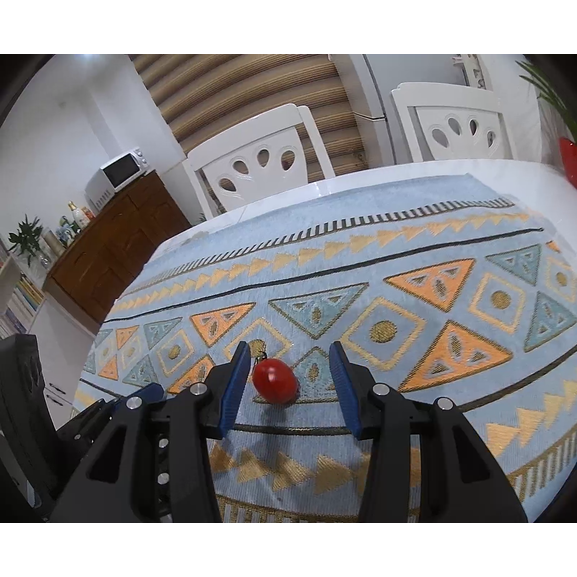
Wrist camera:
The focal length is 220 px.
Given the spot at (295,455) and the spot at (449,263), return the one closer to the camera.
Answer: the spot at (295,455)
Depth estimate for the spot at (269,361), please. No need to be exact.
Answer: roughly 14 cm
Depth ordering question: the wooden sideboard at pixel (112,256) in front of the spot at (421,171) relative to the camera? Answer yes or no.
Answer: no
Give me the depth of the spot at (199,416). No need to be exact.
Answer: roughly 6 cm
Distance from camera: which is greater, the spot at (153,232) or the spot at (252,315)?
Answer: the spot at (153,232)
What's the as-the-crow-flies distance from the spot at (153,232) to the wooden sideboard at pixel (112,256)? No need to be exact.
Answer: roughly 39 cm
